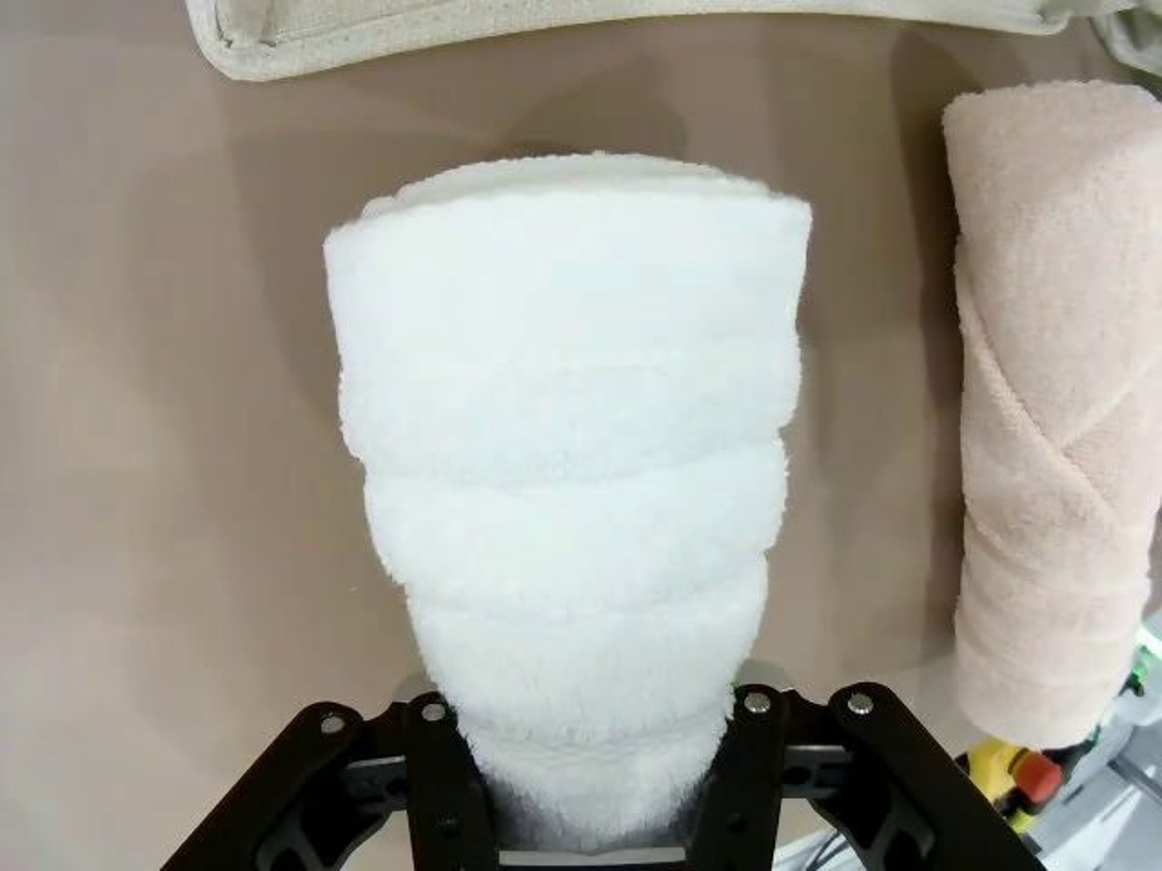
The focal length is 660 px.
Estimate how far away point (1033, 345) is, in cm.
14.1
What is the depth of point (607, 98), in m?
0.147
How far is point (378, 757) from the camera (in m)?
0.096
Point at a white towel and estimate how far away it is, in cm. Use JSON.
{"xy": [572, 492], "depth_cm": 7.8}
